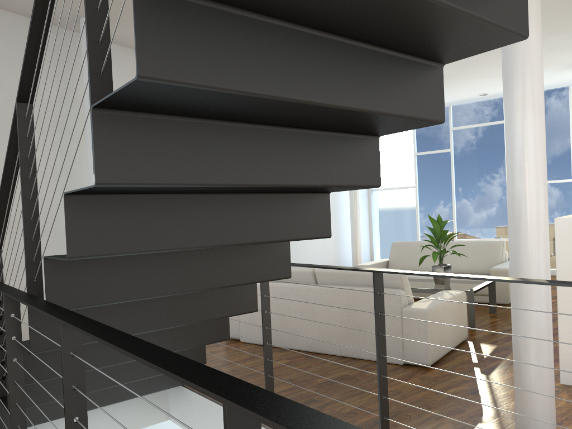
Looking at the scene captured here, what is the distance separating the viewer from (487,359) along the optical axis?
298cm

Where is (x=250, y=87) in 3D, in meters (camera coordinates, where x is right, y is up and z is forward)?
(-0.07, 0.28, 1.00)

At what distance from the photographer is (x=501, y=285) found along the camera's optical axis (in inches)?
182

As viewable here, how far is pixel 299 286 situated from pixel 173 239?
200cm

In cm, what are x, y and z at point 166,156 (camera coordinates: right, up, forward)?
(-28, 17, 115)

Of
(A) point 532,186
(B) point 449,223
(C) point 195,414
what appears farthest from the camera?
(B) point 449,223

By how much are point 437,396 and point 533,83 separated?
4.89 ft

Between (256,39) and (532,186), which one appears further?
(532,186)

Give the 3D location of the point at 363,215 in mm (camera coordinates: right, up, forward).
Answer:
(1216, 181, 7727)

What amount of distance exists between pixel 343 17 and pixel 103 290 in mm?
1060

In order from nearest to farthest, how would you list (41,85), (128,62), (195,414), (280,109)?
(280,109), (195,414), (41,85), (128,62)

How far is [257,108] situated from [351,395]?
1.81m

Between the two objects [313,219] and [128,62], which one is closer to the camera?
[313,219]

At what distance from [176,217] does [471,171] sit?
635 centimetres

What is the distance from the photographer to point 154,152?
113 centimetres

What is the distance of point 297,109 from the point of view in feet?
3.78

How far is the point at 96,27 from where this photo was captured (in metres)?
1.06

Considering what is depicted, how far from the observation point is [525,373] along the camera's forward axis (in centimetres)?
196

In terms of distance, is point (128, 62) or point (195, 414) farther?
point (128, 62)

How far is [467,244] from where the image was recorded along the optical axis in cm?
537

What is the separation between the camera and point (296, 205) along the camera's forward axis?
1.71 metres

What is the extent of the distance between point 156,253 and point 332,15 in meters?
0.97

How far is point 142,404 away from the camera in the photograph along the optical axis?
2.88m
